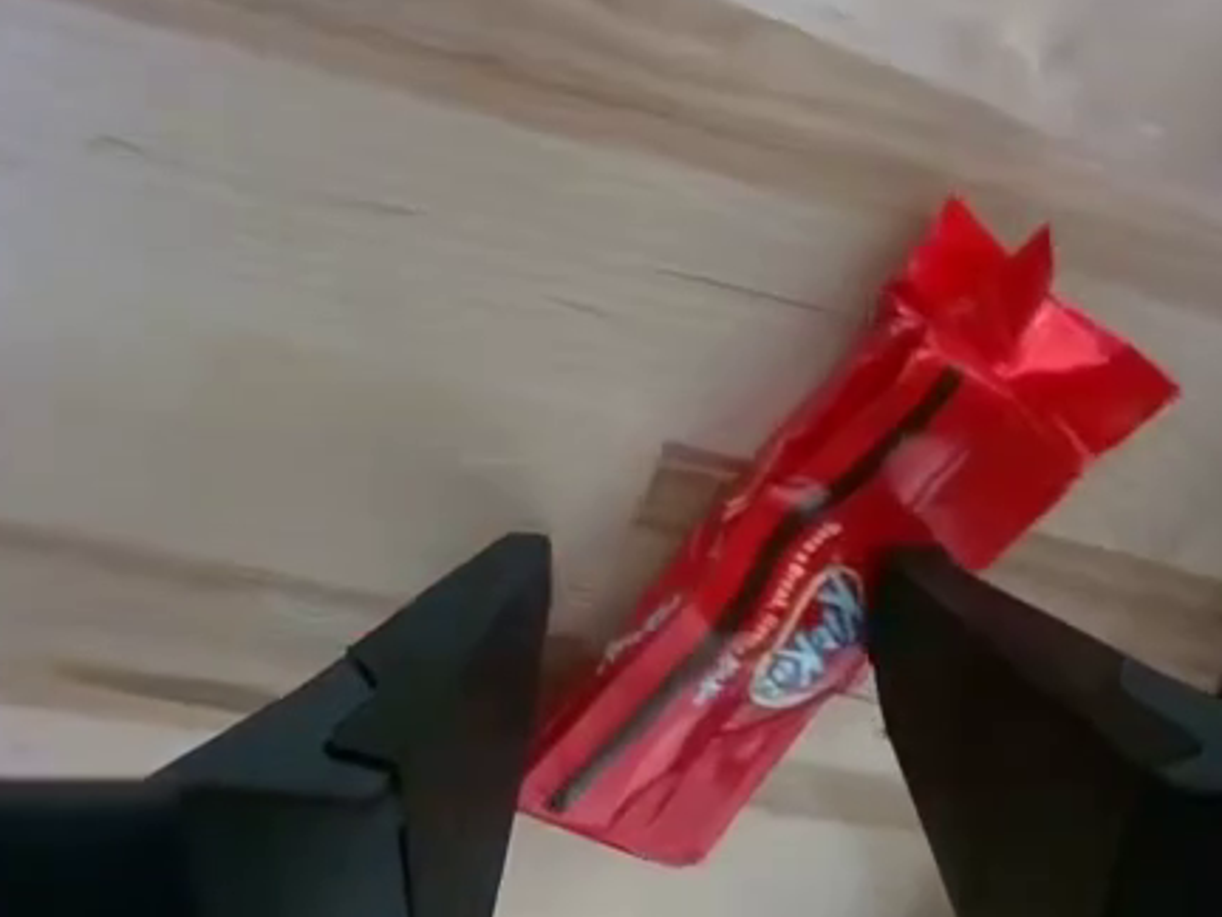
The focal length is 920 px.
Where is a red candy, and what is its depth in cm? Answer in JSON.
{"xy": [852, 567], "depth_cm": 10.2}
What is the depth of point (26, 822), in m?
0.033
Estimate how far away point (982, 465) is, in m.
0.098
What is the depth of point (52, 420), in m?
0.092
